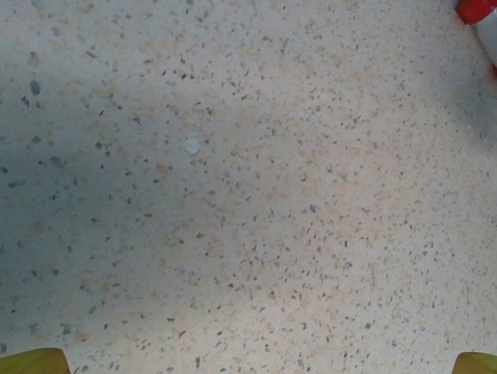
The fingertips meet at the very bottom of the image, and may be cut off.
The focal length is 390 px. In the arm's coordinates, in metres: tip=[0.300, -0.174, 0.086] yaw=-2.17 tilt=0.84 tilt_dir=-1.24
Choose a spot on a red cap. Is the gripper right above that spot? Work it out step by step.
Red cap: pixel (469, 13)
Going straight down, the gripper lands at: (157, 342)
Gap right in the image ≈ 0.237 m
Gap up in the image ≈ 0.242 m
Image right, in the arm's axes = (cos(yaw), sin(yaw)) = (cos(-2.17), sin(-2.17)) = (-0.564, -0.826)
Image up, in the arm's axes = (-sin(yaw), cos(yaw)) = (0.826, -0.564)
Move = gap right × image right + gap up × image up = 0.237 × (-0.564, -0.826) + 0.242 × (0.826, -0.564) = (0.066, -0.332) m
Target = tip + move = (0.300, -0.174) + (0.066, -0.332) = (0.366, -0.506) m
Distance to move = √(0.066² + (-0.332)²) = 0.338 m
Lined up (within 0.02 m)? 0.338 ≥ 0.02, so no
